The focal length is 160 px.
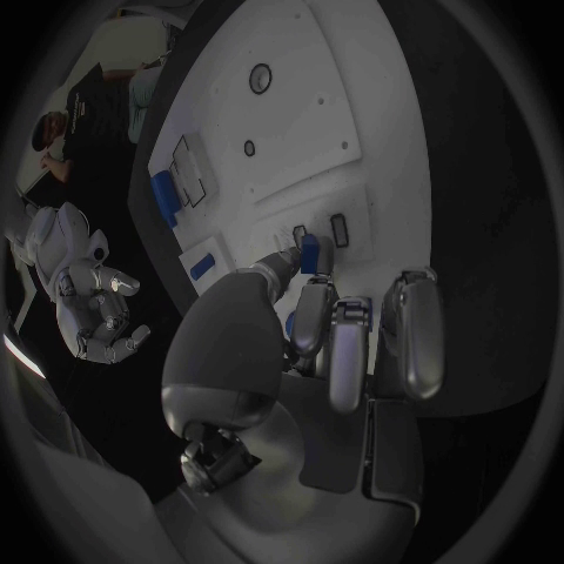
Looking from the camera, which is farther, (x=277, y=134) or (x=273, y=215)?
(x=273, y=215)

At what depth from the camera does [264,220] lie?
0.155 m

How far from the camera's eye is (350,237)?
12.3cm

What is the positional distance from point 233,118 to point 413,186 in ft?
0.520

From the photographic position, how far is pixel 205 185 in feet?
0.510

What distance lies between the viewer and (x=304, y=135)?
100 mm

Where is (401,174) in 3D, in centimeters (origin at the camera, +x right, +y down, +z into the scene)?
(8.5, -6.3, 8.7)

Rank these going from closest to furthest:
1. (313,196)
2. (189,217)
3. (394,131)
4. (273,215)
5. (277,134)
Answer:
(394,131) < (277,134) < (313,196) < (273,215) < (189,217)

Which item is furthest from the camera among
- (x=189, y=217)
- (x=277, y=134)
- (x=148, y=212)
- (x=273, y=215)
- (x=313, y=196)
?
(x=148, y=212)

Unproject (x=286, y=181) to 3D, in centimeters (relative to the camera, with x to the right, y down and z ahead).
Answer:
(0.1, -6.8, 12.5)

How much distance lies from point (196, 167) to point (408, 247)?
22.2 cm

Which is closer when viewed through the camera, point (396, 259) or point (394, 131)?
point (394, 131)

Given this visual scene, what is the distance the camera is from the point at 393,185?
0.094 meters

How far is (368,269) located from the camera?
0.136m

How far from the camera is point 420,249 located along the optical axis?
104 millimetres

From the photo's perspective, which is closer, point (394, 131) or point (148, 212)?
point (394, 131)

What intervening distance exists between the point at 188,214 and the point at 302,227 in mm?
196

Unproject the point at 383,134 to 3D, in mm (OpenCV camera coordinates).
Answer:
(70, -83, 81)

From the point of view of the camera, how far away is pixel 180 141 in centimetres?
13.2

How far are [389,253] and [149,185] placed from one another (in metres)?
0.433

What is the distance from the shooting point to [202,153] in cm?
14.8

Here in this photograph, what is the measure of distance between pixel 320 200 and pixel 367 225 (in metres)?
0.041

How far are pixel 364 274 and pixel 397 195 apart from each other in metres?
0.065
